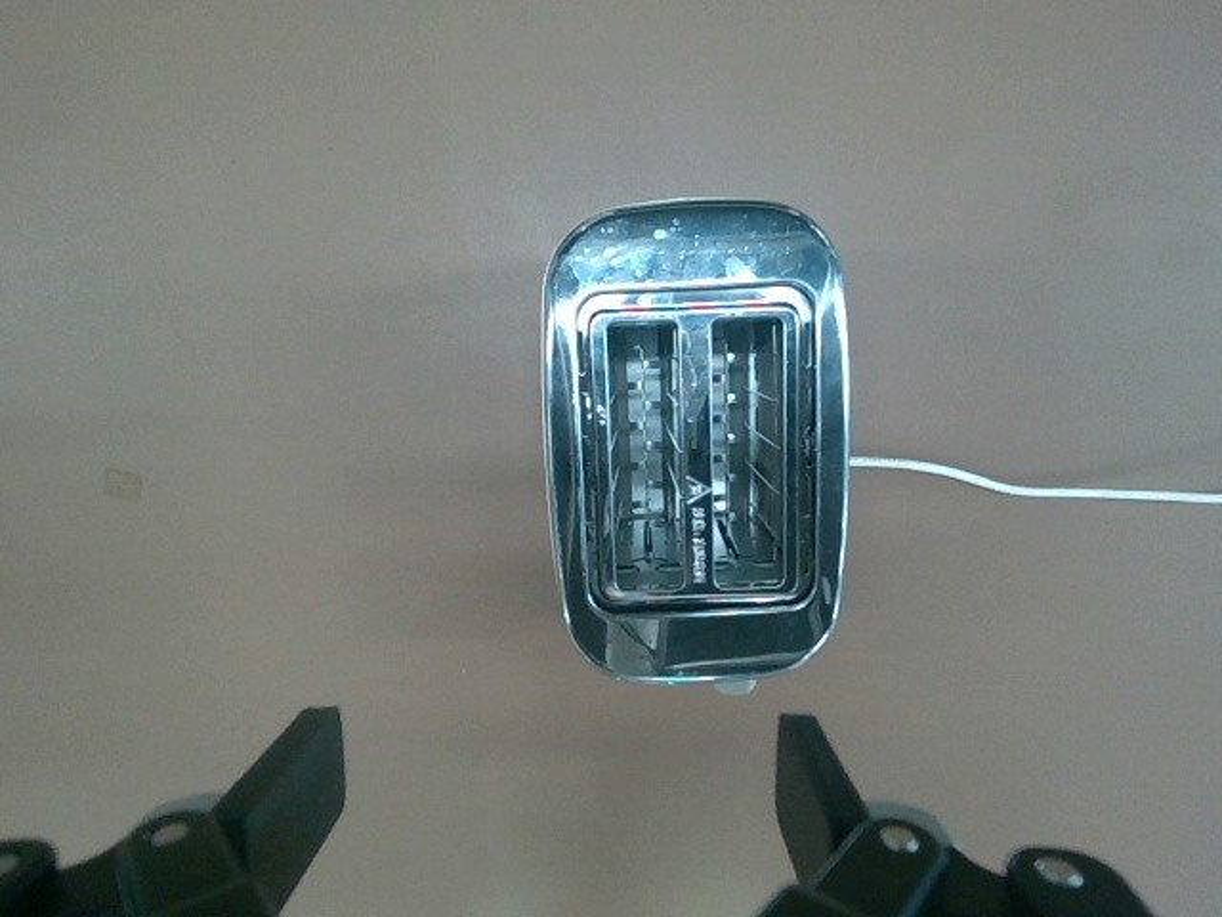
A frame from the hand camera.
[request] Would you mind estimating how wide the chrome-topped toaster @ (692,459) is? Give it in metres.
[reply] 0.155m
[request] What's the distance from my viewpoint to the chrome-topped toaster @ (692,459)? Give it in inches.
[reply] 14.9in
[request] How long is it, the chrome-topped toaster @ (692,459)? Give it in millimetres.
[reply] 247mm
